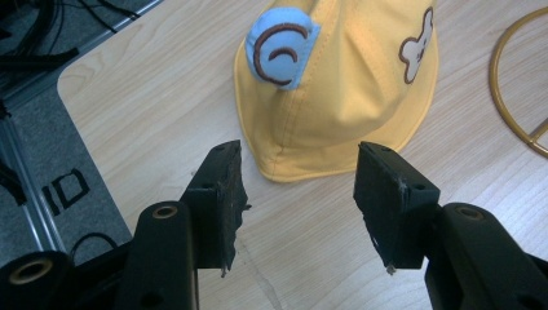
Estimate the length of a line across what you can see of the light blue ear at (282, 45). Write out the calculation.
Physical size ~ 3.8 cm
Opposite edges: (248, 33), (309, 56)
Size in pixels = sqrt((309 - 248)**2 + (56 - 33)**2) = 65 px
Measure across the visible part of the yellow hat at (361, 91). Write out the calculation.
Physical size ~ 18.5 cm
Opposite edges: (235, 91), (433, 91)
Size in pixels = 433 - 235 = 198 px
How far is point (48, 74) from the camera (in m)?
1.06
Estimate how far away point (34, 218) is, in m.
0.94
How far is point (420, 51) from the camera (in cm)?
19.1
